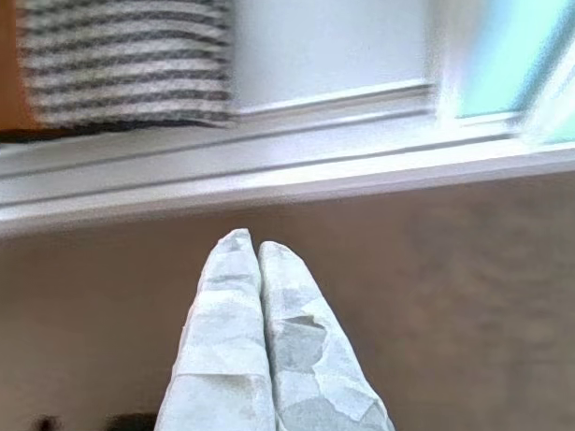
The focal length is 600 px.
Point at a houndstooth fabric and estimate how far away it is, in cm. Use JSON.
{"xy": [122, 8], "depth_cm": 64.6}
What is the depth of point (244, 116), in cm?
72.5
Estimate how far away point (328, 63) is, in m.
0.69
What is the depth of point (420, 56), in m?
0.66
